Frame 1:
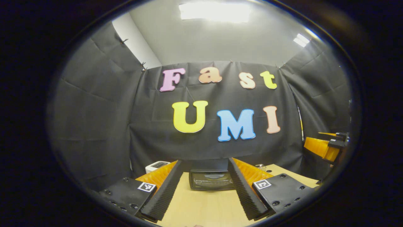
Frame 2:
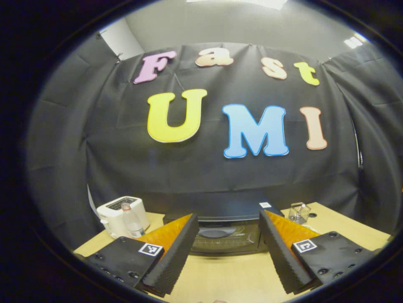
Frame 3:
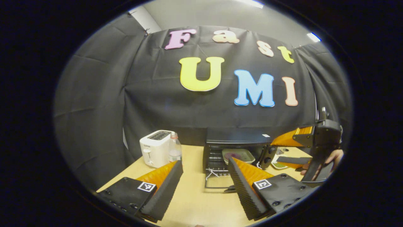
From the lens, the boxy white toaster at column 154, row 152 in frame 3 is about 41 centimetres away.
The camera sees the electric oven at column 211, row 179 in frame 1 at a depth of 51 centimetres.
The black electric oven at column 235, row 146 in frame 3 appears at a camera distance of 39 centimetres.
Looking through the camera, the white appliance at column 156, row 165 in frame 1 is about 63 centimetres away.
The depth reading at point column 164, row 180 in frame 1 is 8 centimetres.
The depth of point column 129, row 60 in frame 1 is 94 centimetres.
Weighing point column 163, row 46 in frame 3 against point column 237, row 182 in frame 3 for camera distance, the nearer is point column 237, row 182 in frame 3.
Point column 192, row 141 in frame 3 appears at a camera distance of 77 centimetres.
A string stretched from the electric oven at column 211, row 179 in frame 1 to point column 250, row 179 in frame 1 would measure 57 centimetres.
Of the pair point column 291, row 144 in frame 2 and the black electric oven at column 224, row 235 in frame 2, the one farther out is point column 291, row 144 in frame 2.
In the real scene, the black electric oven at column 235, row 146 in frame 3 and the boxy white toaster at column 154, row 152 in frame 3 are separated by 37 centimetres, point to point.
